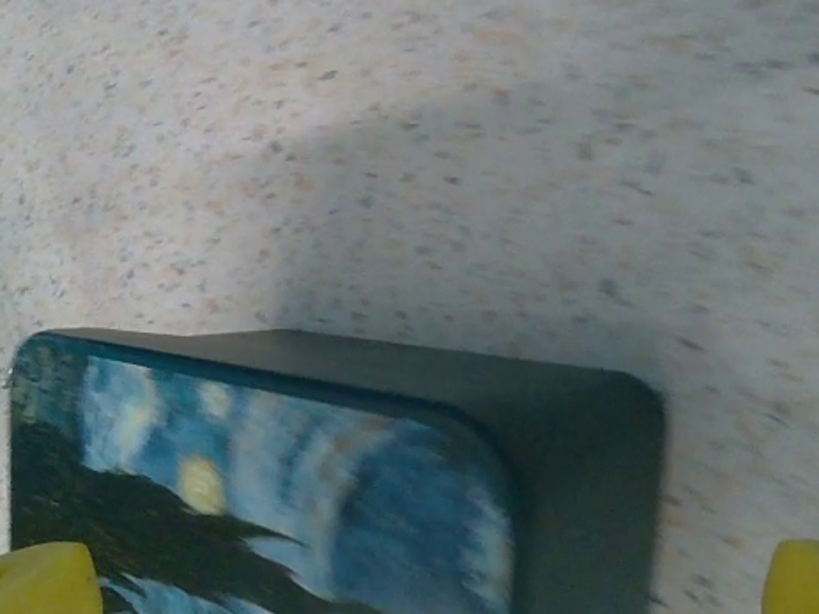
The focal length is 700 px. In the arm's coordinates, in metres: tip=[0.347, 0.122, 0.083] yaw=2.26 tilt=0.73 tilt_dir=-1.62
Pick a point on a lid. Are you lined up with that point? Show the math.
Lid: pixel (292, 542)
Going straight down, the gripper lands at: (430, 575)
Gap right in the picture: about -0.026 m
Gap up in the picture: about 0.000 m
Picture right, in the arm's axes = (cos(yaw), sin(yaw)) = (cos(2.26), sin(2.26)) = (-0.636, 0.772)
Picture up, in the arm's axes = (-sin(yaw), cos(yaw)) = (-0.772, -0.636)
Move = gap right * picture right + gap up * picture up = -0.026 * (-0.636, 0.772) + 0.000 * (-0.772, -0.636) = (0.017, -0.020) m
Target = tip + move = (0.347, 0.122) + (0.017, -0.020) = (0.364, 0.102) m
Distance to move = sqrt(0.017^2 + (-0.020)^2) = 0.026 m
Lined up (within 0.02 m)? 0.026 >= 0.02, so no
